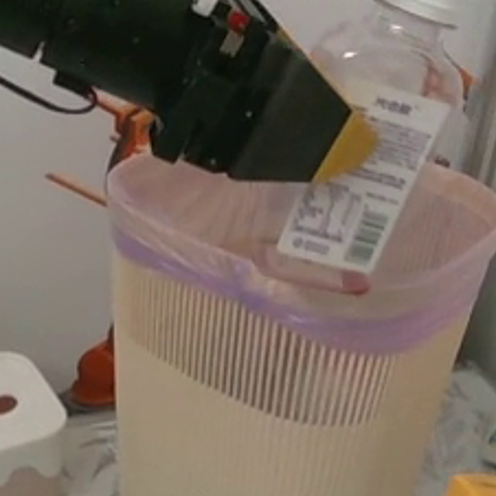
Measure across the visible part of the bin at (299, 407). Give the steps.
Physical span ≈ 23.0 cm
Edge pixels: (117, 390), (442, 400)
Span in pixels = √((442 − 117)² + (400 − 390)²) = 325 px
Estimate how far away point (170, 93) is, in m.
0.362
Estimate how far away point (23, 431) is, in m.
0.672
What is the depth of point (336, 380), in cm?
50.8
